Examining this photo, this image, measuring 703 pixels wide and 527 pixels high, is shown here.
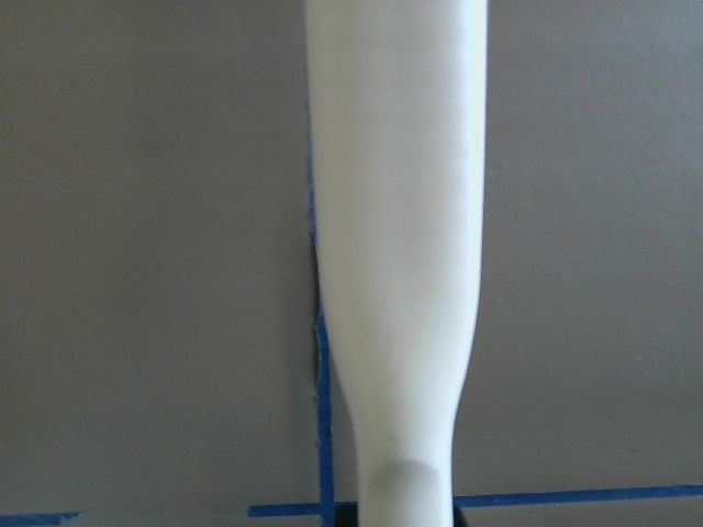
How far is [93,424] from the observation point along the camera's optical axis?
0.363 metres

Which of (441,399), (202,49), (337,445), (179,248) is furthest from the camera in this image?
(337,445)

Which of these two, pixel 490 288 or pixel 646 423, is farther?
pixel 646 423

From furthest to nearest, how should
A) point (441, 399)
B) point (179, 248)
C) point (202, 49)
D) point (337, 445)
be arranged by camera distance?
point (337, 445)
point (179, 248)
point (202, 49)
point (441, 399)

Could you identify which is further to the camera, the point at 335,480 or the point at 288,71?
the point at 335,480

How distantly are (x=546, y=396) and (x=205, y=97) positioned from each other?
0.310 metres

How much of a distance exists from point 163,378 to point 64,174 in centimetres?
15.1

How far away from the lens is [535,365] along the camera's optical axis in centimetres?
36.0

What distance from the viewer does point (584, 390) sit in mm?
364

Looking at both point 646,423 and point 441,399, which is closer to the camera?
point 441,399

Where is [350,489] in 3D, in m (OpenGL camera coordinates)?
(-0.001, -0.169, -0.377)

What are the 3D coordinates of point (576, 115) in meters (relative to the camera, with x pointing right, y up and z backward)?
(0.143, 0.094, -0.326)

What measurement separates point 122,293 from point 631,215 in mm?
347

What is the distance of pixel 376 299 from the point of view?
14.2 cm

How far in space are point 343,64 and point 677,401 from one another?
363 mm

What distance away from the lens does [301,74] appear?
318 mm

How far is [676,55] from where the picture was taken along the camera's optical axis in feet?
1.048

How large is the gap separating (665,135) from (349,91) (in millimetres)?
278

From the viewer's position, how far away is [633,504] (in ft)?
1.261

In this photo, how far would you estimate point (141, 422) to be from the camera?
36.3 centimetres

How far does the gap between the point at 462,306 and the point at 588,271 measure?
239 millimetres

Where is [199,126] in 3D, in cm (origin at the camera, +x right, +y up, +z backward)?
(-9.8, 8.6, -32.3)

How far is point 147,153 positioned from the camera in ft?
1.068
